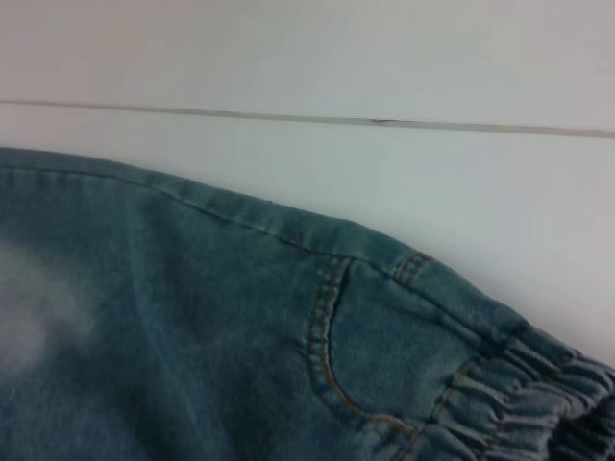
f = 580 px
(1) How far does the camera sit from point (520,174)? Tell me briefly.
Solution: The camera sees point (520,174) at a depth of 296 mm.
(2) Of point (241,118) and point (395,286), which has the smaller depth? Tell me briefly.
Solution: Comparing point (241,118) and point (395,286), the smaller distance from the camera belongs to point (395,286).
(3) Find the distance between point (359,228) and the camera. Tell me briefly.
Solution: Point (359,228) has a depth from the camera of 307 mm.
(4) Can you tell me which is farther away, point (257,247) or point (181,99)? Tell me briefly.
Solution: Between point (257,247) and point (181,99), the greater distance from the camera belongs to point (181,99).
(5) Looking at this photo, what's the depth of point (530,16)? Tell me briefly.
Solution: Point (530,16) appears at a camera distance of 350 mm.
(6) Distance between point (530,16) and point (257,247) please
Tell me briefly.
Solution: The segment joining point (530,16) and point (257,247) has a length of 212 mm.
